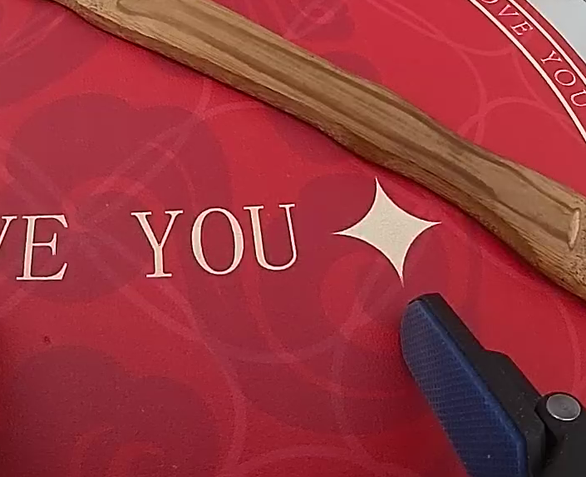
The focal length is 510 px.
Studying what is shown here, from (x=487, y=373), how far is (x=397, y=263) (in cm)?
4.6

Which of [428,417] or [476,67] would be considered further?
[476,67]

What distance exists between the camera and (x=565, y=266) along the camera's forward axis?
128 mm

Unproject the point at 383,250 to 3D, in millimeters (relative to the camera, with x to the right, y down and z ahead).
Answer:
(23, 3, 131)

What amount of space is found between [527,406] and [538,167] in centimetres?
9.7

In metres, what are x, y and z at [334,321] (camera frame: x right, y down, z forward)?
(0.010, 0.020, 0.121)

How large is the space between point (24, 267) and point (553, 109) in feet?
0.585

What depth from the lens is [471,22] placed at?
0.594ft

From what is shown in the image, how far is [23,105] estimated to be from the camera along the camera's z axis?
13.0 cm

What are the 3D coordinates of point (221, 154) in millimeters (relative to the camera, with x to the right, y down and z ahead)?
(-19, -22, 135)

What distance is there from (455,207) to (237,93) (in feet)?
0.233

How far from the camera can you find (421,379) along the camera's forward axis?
109mm

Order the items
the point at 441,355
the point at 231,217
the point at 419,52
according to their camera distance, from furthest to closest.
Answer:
the point at 419,52, the point at 231,217, the point at 441,355

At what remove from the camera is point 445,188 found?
5.37 inches

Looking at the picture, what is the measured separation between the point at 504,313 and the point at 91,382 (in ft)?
0.340

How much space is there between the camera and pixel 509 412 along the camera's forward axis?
79 millimetres

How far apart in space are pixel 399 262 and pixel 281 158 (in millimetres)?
42

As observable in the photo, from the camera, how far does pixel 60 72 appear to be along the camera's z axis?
0.137 m

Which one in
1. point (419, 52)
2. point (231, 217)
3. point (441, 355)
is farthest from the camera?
point (419, 52)

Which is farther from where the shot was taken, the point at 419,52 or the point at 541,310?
the point at 419,52

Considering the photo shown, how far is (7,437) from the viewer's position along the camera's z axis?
0.310ft

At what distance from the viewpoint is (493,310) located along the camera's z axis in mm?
129

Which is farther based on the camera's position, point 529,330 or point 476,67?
point 476,67
